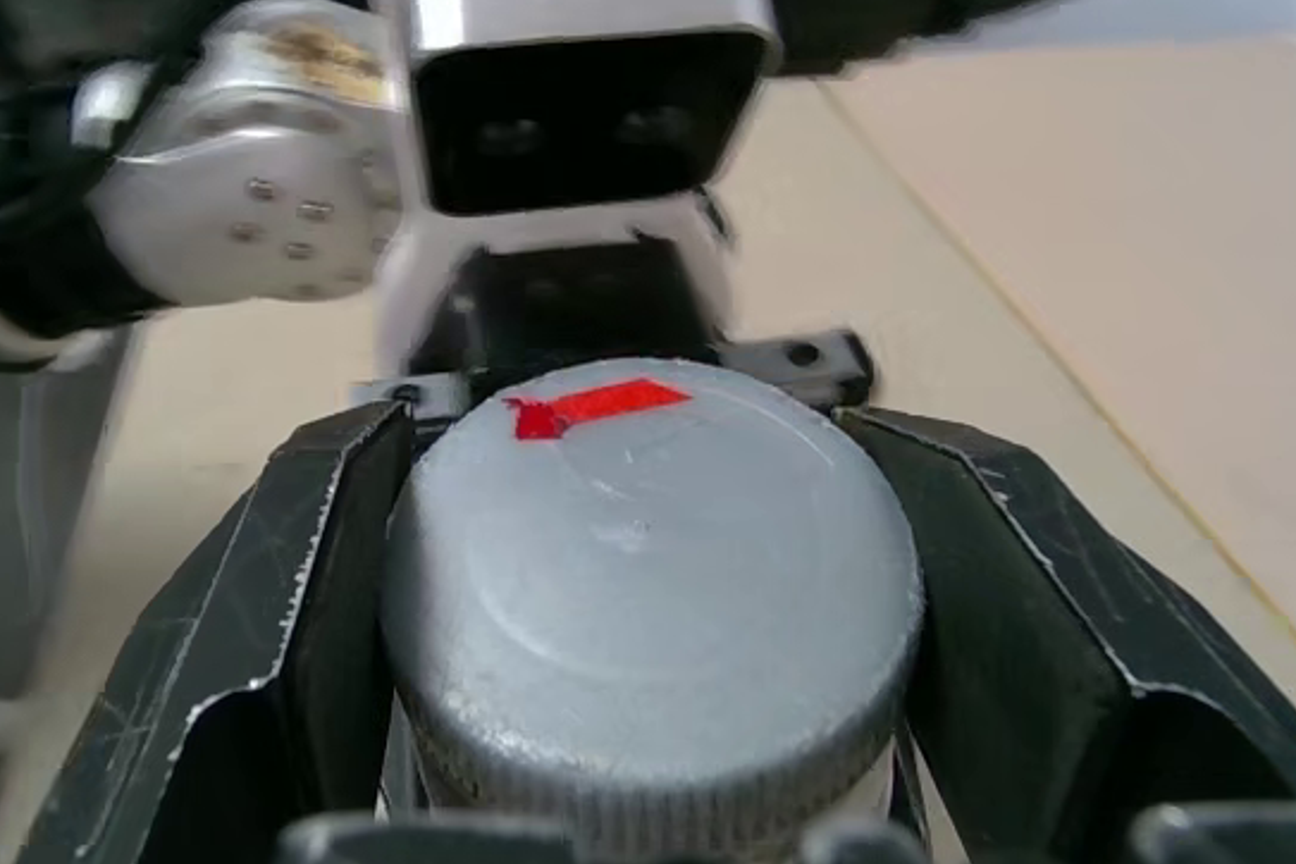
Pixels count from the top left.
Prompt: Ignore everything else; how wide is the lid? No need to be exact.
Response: 4 centimeters

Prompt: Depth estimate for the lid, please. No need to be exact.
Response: 8 centimeters

